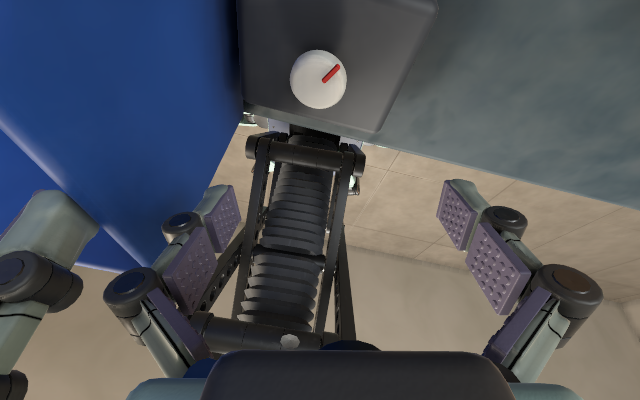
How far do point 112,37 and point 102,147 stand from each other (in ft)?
0.124

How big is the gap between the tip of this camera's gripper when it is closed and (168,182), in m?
0.096

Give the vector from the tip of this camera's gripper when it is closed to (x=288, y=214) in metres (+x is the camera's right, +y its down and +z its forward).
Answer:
(-0.081, 0.033, 0.463)

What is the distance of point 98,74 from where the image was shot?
3.46 inches

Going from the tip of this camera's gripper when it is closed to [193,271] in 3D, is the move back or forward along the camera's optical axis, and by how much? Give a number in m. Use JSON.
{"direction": "back", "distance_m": 0.041}

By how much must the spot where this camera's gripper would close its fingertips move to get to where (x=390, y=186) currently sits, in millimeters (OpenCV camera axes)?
(378, -74, 1307)

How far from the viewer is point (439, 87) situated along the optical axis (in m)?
0.228

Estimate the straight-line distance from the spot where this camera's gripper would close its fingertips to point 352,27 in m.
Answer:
0.106

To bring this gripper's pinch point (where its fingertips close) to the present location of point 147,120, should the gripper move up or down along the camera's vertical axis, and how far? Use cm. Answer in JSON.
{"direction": "up", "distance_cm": 3.6}

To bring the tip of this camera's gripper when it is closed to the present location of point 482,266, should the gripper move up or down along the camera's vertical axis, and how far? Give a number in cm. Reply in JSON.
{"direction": "down", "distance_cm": 2.5}

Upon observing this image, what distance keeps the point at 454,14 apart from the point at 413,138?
0.368ft

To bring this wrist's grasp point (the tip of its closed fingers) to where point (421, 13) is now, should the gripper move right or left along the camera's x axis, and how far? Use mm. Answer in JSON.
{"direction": "right", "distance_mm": 49}

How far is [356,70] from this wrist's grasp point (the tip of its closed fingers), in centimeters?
9.8

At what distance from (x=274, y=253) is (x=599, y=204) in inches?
67.52

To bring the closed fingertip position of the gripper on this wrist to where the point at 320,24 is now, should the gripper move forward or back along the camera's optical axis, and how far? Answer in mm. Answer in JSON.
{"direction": "forward", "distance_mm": 21}

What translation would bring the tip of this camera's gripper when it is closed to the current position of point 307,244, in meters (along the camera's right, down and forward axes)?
(-0.035, 0.095, 0.424)

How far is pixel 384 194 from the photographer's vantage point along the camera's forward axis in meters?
1.510

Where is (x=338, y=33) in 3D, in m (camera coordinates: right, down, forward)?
(0.011, -0.103, 0.163)

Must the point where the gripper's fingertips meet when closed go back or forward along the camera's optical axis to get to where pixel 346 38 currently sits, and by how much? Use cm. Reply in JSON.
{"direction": "forward", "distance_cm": 2.5}

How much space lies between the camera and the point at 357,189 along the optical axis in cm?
109.5
